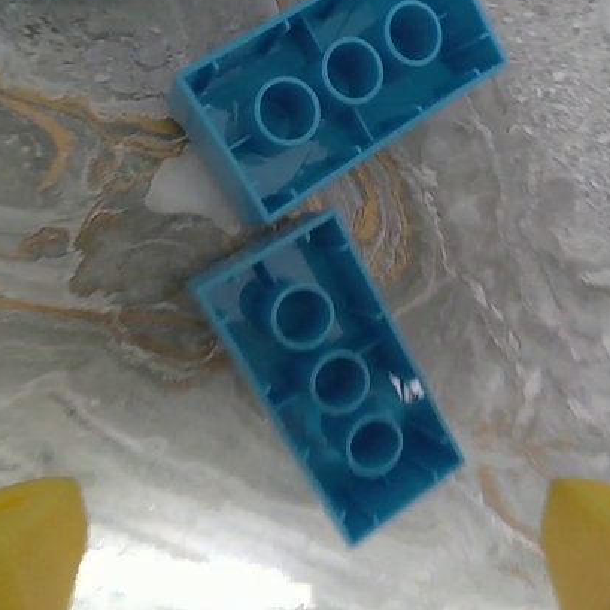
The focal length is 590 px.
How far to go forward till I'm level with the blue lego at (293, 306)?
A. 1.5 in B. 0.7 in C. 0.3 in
A.
